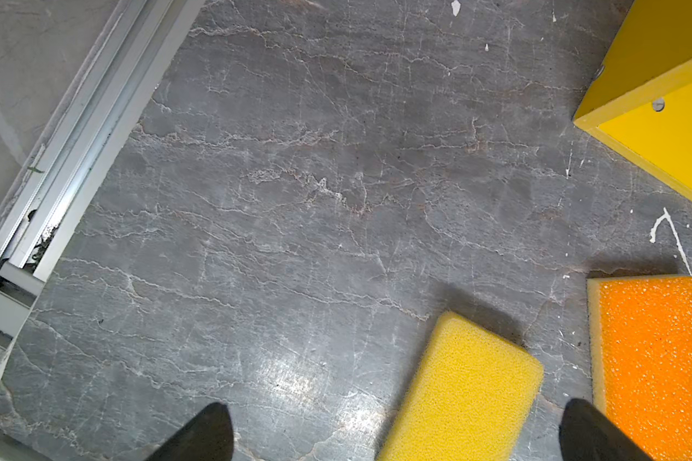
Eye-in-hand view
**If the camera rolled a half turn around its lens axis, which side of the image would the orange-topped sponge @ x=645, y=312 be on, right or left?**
Left.

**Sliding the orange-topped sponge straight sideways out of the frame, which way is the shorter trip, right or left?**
Right.

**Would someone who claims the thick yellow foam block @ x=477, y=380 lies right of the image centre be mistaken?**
No.

